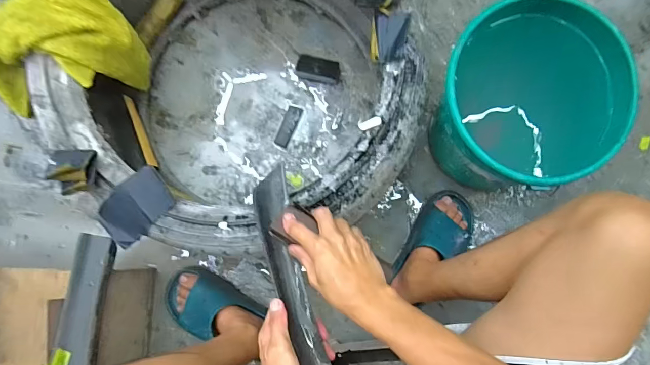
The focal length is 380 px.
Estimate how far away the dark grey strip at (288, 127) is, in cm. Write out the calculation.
Endpoints: (297, 106), (279, 147)
Actual span ~ 9.3 cm
Apparent span = sqrt((297 - 279)**2 + (147 - 106)**2) = 45 px
Depth = focal length * actual span / apparent span = 380 * 9.3 / 45 = 78.5 cm
